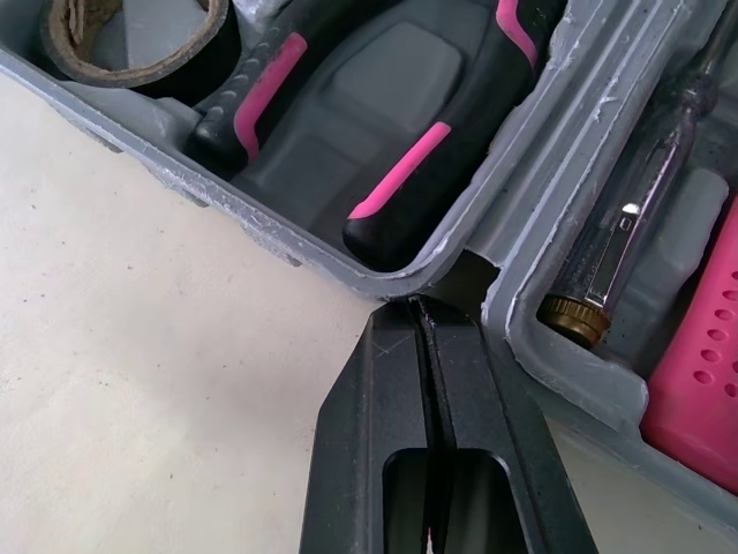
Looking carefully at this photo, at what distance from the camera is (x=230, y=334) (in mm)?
101

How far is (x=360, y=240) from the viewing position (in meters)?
0.085

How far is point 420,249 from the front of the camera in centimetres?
8.7

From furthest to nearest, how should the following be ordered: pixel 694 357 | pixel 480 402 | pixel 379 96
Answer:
pixel 379 96 → pixel 694 357 → pixel 480 402

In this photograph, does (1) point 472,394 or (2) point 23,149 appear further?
(2) point 23,149

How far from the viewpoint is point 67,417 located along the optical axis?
96 mm

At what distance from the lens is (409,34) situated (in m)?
0.108

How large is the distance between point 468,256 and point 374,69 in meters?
0.052

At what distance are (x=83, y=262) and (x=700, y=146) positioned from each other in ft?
0.478

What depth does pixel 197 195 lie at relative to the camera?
0.303ft

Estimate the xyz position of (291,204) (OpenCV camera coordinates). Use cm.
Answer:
(-1.8, -1.6, 10.0)

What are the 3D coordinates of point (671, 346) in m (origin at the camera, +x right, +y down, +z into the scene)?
(0.059, 0.014, 0.088)

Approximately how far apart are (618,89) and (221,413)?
109mm

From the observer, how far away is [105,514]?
90mm

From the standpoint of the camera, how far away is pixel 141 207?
10.5 cm

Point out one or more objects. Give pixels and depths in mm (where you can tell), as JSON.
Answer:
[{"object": "tape roll", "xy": [140, 35], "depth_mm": 105}, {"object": "see-through screwdriver", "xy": [646, 196]}]

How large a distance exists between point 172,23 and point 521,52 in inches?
3.19
